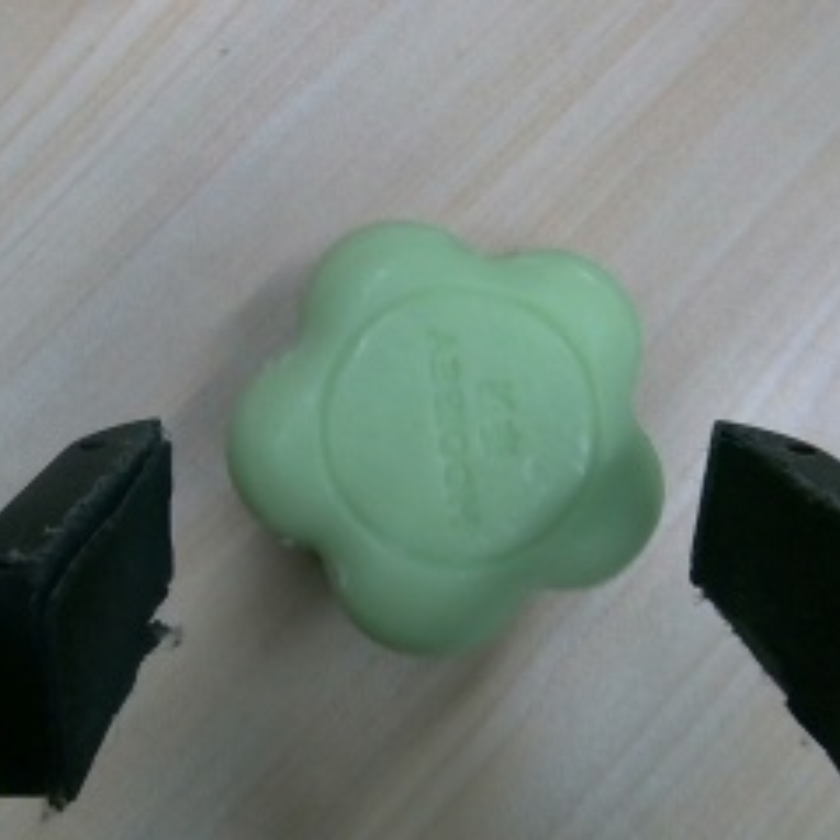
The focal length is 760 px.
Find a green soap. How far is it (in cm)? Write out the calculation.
Location: (442, 456)
Opposite edges: (320, 273), (603, 579)
Size in pixels = √((603 - 320)² + (579 - 273)²) = 417 px
True size ≈ 6.0 cm
Distance = focal length × true size / size in pixels = 760 × 6.0 / 417 = 10.9 cm
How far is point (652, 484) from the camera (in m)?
0.109
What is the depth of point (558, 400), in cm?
10.7
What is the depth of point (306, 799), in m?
0.136
